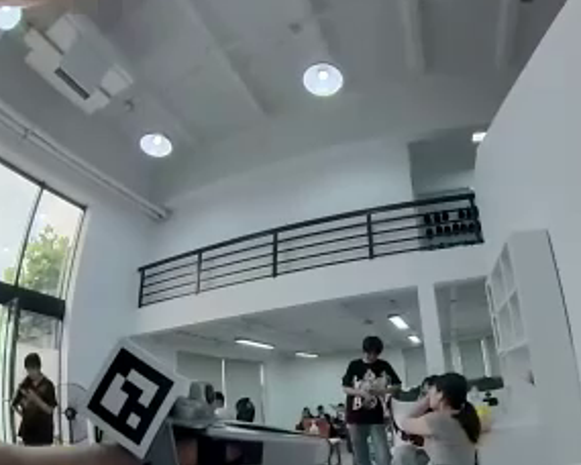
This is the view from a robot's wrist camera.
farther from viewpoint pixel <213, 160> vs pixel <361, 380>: pixel <213, 160>
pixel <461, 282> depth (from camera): 3.51m
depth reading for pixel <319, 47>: 4.91m
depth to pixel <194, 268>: 6.21m
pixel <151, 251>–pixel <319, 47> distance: 5.08m
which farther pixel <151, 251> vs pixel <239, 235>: pixel <151, 251>
